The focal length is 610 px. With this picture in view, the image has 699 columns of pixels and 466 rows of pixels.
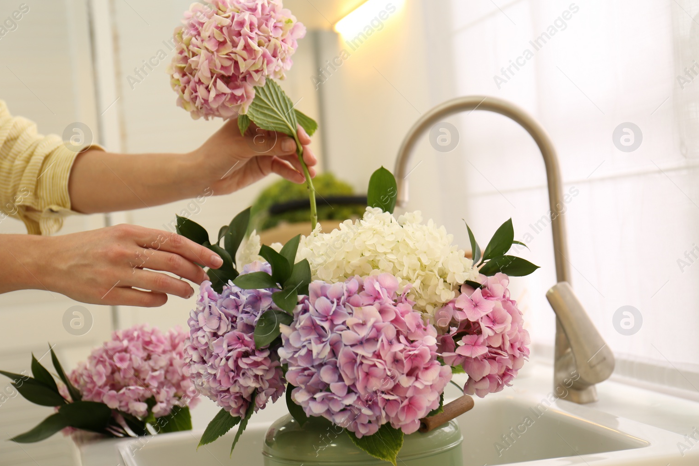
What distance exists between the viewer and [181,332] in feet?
2.75

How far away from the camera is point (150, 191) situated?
987mm

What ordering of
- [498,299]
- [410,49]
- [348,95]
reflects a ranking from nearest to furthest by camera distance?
[498,299]
[410,49]
[348,95]

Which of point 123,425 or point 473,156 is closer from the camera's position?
point 123,425

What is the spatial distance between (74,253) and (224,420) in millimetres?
256

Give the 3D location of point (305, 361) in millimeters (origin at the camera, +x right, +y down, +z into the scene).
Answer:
(-31, 91, 435)

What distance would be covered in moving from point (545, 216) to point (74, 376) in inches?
37.9

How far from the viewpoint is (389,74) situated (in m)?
2.27

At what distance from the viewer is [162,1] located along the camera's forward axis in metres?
2.60

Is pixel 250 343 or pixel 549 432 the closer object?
pixel 250 343

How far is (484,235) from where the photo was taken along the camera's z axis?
1627mm

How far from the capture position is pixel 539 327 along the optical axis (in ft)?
4.45

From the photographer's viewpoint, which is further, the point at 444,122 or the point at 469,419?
the point at 444,122

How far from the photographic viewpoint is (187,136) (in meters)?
2.67

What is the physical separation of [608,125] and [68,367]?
50.1 inches

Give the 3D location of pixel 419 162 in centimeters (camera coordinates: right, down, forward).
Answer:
(23, -23, 198)

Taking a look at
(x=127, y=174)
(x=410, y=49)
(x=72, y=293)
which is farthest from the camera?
(x=410, y=49)

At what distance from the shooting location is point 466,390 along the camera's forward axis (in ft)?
1.58

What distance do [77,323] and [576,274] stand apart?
1.70 m

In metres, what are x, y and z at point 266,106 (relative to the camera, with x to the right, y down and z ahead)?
(-0.09, -0.14, 0.67)

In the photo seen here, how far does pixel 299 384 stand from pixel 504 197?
116cm

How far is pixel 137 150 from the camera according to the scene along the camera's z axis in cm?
261

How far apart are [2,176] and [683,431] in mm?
1060
